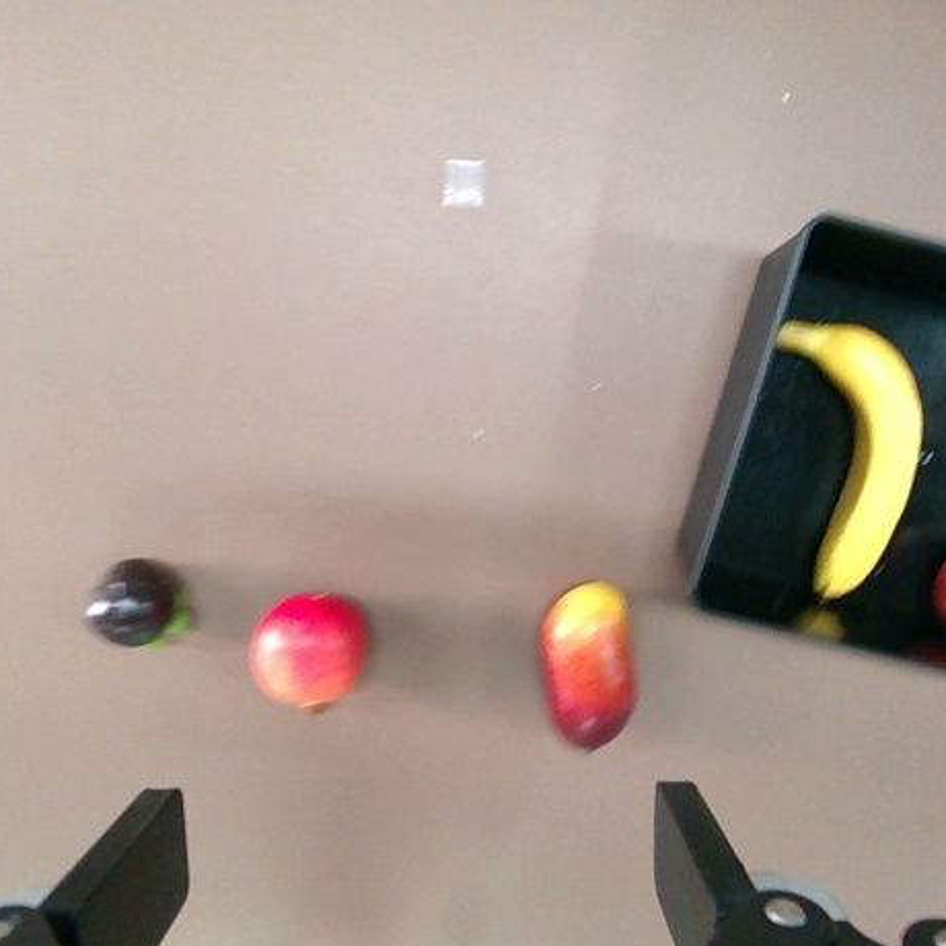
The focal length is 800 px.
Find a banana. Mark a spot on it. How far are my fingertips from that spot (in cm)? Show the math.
Where the fingertips would meet: at (425, 803), depth ~ 16.4 cm
Banana: at (860, 360), depth ~ 50.7 cm
Forward = object depth - fingertip depth = 50.7 - 16.4 = 34.3 cm
Right of the fingertips ~ 25.7 cm
Down from the fingertips ~ -15.3 cm
Straight-line distance = sqrt(forward**2 + right**2 + down**2) = sqrt(34.3**2 + 25.7**2 + (-15.3)**2) = 45.5 cm
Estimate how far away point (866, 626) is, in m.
0.533
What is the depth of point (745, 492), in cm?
56.7
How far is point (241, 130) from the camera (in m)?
0.529
